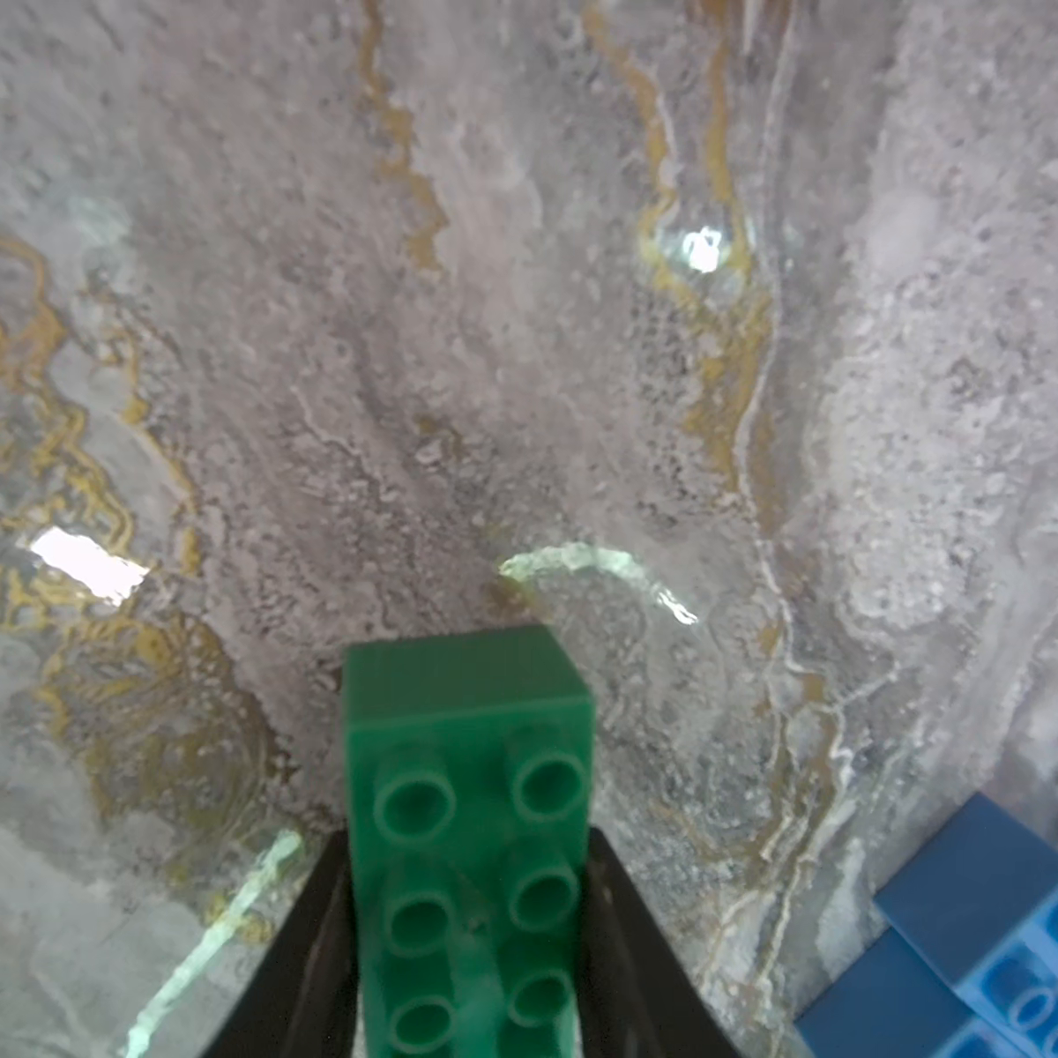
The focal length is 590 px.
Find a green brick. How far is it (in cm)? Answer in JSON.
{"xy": [467, 711], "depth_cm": 7.2}
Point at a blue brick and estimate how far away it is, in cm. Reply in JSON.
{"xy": [1008, 920], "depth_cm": 10.9}
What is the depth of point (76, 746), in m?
0.083
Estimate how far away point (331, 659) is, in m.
0.087
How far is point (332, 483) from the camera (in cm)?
8.0
